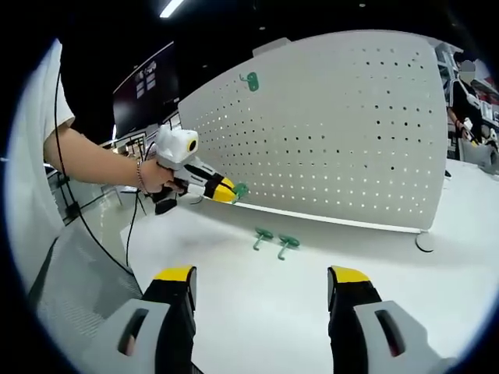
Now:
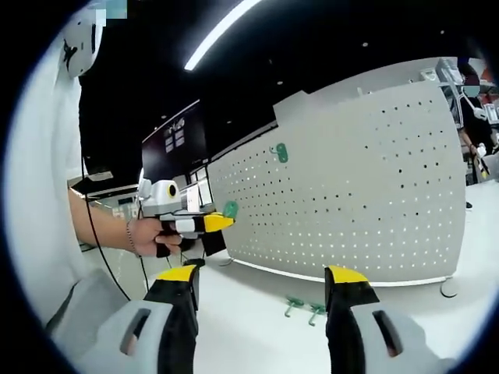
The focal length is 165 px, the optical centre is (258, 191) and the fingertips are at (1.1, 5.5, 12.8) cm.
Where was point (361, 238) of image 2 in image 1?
[333, 183]
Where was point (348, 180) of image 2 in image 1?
[321, 122]
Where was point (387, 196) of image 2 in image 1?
[362, 145]
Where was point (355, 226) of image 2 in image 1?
[327, 170]
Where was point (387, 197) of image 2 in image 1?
[362, 146]
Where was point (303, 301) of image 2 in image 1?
[272, 233]
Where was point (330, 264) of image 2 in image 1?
[301, 205]
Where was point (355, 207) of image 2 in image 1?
[327, 151]
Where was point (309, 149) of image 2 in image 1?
[281, 79]
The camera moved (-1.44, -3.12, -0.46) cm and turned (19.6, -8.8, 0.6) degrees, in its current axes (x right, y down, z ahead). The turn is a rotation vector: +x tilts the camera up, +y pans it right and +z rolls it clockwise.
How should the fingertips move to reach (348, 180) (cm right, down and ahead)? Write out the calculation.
Same point in image 1: (321, 122)
Lens distortion: too large to triangulate
Estimated depth ≈ 27.0 cm
Right of the camera ≈ 16.3 cm
Down from the camera ≈ -2.0 cm
Offset = (right, down, depth) − fingertips = (16.3, -2.0, 27.0) − (1.1, 5.5, 12.8) = (15.2, -7.5, 14.2) cm
Between the fingers? no
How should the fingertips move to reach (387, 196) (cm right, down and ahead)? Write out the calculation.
Same point in image 1: (362, 145)
Lens distortion: too large to triangulate
Estimated depth ≈ 22.1 cm
Right of the camera ≈ 22.0 cm
Down from the camera ≈ 0.9 cm
Offset = (right, down, depth) − fingertips = (22.0, 0.9, 22.1) − (1.1, 5.5, 12.8) = (20.9, -4.6, 9.3) cm
Between the fingers? no
